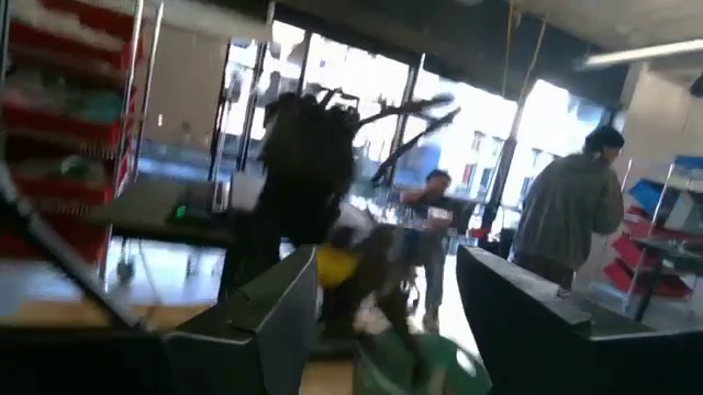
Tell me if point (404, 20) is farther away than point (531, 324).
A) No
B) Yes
B)
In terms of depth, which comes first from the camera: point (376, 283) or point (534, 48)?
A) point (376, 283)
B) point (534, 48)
A)
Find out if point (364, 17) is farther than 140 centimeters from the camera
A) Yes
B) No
A)
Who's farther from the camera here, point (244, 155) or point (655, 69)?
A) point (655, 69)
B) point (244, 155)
A)
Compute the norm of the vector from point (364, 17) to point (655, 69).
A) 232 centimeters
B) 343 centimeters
B)
